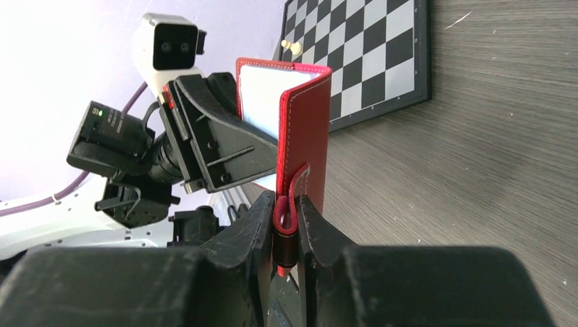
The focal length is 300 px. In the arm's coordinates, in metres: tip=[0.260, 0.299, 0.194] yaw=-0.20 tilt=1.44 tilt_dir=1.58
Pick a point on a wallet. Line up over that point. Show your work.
Wallet: pixel (271, 97)
Where the gripper would land: (472, 236)
Error right in the image: about -0.028 m
Error up in the image: about 0.083 m
Image right, in the arm's axes = (cos(yaw), sin(yaw)) = (cos(-0.20), sin(-0.20)) = (0.980, -0.199)
Image up, in the arm's axes = (-sin(yaw), cos(yaw)) = (0.199, 0.980)
Move = error right * image right + error up * image up = -0.028 * (0.980, -0.199) + 0.083 * (0.199, 0.980) = (-0.011, 0.087) m
Goal = tip + move = (0.260, 0.299) + (-0.011, 0.087) = (0.249, 0.386) m
Distance to move = sqrt((-0.011)^2 + 0.087^2) = 0.088 m
Lined up to begin with (within 0.02 m)? 0.088 >= 0.02, so no
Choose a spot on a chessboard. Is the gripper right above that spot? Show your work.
Chessboard: pixel (362, 37)
Where the gripper would land: (472, 236)
Error right in the image: about -0.056 m
Error up in the image: about 0.254 m
Image right, in the arm's axes = (cos(yaw), sin(yaw)) = (cos(-0.20), sin(-0.20)) = (0.980, -0.199)
Image up, in the arm's axes = (-sin(yaw), cos(yaw)) = (0.199, 0.980)
Move = error right * image right + error up * image up = -0.056 * (0.980, -0.199) + 0.254 * (0.199, 0.980) = (-0.004, 0.260) m
Goal = tip + move = (0.260, 0.299) + (-0.004, 0.260) = (0.256, 0.559) m
Distance to move = sqrt((-0.004)^2 + 0.260^2) = 0.260 m
Lined up (within 0.02 m)? 0.260 >= 0.02, so no
